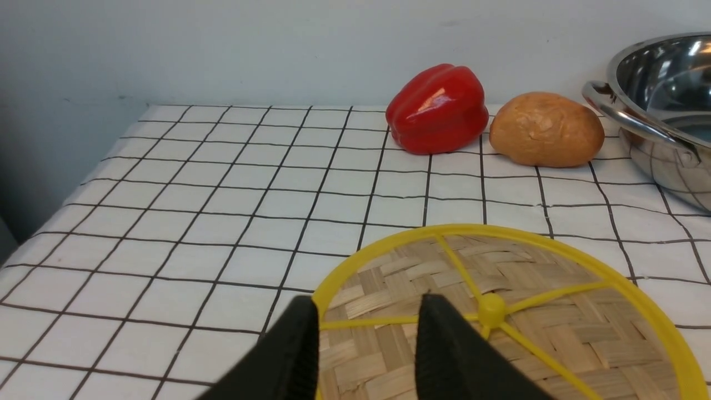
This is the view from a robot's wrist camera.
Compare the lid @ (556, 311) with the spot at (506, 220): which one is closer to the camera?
the lid @ (556, 311)
